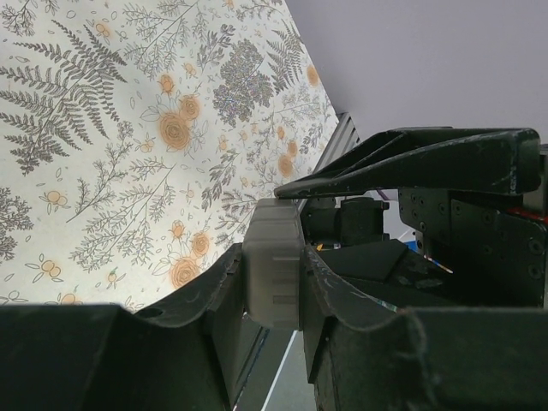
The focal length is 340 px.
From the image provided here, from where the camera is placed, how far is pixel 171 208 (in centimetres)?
39.0

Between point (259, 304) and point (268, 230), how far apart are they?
0.029 meters

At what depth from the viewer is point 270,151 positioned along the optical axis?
540 millimetres

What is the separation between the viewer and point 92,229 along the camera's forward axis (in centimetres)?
31.9

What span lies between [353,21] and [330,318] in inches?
26.72

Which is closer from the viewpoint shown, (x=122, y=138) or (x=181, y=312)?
(x=181, y=312)

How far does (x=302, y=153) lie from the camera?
2.020 feet

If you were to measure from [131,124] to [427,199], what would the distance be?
306 millimetres

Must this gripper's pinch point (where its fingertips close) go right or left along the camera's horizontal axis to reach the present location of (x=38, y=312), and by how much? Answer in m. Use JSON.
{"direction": "left", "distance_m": 0.022}

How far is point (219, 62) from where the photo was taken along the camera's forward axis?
18.25 inches

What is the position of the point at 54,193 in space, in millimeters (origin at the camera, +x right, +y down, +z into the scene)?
(-197, -13, 295)

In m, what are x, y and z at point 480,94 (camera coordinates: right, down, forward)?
(0.395, -0.219, 0.635)

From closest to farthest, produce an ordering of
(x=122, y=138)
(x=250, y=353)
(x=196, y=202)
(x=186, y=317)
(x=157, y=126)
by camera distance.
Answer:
(x=186, y=317)
(x=122, y=138)
(x=157, y=126)
(x=196, y=202)
(x=250, y=353)

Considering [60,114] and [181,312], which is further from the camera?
[60,114]

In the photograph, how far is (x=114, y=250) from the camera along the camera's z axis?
0.335m

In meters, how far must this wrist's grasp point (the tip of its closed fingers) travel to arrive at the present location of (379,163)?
0.065

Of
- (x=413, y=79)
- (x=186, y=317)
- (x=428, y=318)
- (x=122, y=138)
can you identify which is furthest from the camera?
(x=413, y=79)

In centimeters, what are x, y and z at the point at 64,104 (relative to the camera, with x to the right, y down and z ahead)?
(-19.5, -9.6, 30.6)

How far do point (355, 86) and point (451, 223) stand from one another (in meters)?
0.614

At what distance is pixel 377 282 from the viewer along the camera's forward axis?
0.172 m

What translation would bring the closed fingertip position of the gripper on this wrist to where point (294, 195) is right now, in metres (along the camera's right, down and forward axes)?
(0.013, -0.026, 0.034)

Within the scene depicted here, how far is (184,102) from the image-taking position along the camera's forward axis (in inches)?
16.27

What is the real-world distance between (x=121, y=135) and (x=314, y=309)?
0.328 meters

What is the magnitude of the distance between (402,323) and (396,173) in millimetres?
126

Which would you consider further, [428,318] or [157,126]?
[157,126]

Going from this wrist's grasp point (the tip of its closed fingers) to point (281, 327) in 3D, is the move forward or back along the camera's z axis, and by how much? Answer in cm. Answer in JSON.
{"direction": "back", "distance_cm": 2.0}

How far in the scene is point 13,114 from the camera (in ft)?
0.903
